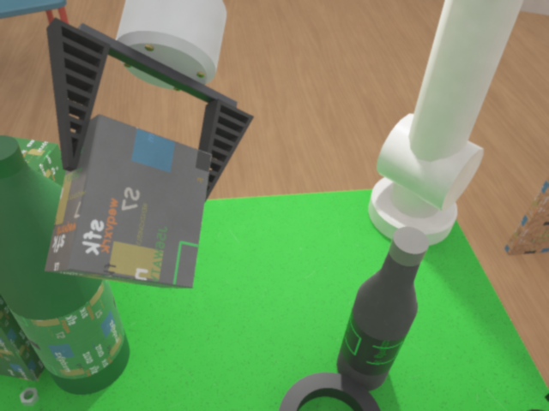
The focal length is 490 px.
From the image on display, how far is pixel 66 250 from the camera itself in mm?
232

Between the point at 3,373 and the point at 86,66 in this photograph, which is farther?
the point at 3,373

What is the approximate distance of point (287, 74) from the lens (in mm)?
2472

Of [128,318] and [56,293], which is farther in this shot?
[128,318]

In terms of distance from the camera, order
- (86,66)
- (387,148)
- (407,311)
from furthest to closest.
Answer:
(387,148)
(407,311)
(86,66)

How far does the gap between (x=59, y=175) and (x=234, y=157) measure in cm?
148.4

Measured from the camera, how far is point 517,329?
1.501 m

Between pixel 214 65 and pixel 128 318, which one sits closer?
pixel 214 65

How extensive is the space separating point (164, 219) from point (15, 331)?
0.322 metres

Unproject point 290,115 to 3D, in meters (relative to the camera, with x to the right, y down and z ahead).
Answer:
(0.072, -0.412, 2.225)

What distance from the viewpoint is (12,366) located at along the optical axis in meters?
0.524

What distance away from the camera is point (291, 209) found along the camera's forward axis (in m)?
0.751

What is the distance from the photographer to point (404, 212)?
0.705 m

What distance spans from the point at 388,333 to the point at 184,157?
289 mm

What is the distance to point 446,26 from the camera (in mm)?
512

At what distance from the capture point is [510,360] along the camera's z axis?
591 mm

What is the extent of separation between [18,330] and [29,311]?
0.096 metres

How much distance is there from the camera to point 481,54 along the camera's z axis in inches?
20.07

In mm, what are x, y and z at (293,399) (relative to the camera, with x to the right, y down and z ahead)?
(21, 207, 521)

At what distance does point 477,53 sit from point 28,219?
453 mm

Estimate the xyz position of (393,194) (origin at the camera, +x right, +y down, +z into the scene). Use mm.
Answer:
(174, -16, 714)

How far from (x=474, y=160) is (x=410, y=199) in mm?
99

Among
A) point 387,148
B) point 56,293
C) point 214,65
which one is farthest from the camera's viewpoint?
point 387,148
